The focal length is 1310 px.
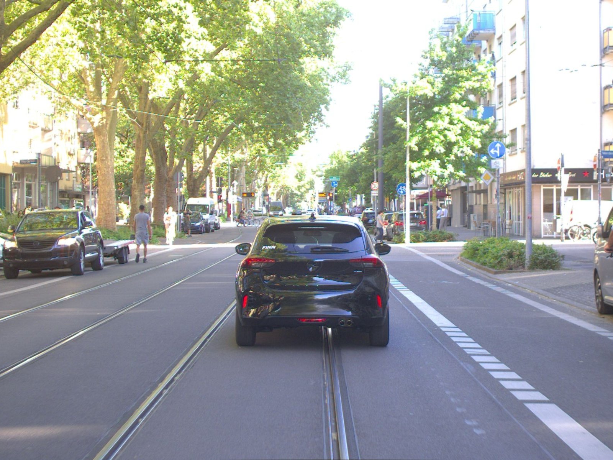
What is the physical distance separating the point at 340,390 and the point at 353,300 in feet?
8.25

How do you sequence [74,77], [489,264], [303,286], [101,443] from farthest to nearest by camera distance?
[74,77] > [489,264] > [303,286] > [101,443]

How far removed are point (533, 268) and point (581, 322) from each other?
15294 millimetres

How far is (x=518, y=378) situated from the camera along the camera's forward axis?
40.0 ft

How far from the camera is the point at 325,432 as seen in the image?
9.07 metres

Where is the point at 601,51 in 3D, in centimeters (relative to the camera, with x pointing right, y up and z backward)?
(1438, 862, -6372)

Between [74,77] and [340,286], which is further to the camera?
[74,77]

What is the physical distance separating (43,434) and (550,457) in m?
3.39

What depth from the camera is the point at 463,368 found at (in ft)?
42.0

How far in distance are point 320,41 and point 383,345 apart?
57.2 m

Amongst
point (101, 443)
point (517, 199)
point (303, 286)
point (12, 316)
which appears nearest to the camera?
point (101, 443)

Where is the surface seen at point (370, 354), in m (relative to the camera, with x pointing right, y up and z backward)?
(0.67, -1.30, -13.82)

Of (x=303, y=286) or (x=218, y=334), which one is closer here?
(x=303, y=286)

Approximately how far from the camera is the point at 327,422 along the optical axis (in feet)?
31.4

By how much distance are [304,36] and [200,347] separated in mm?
56444

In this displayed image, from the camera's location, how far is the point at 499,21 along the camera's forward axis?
77.2 meters

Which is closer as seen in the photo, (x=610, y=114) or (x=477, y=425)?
(x=477, y=425)

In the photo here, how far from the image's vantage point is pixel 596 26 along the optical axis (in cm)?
6370

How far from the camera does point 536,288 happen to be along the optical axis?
27.7 metres

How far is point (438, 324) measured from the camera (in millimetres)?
17858

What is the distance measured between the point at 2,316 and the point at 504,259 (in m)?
19.1

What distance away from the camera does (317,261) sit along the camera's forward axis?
1368 cm

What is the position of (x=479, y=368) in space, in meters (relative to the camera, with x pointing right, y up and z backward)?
(1.68, -1.34, -12.71)
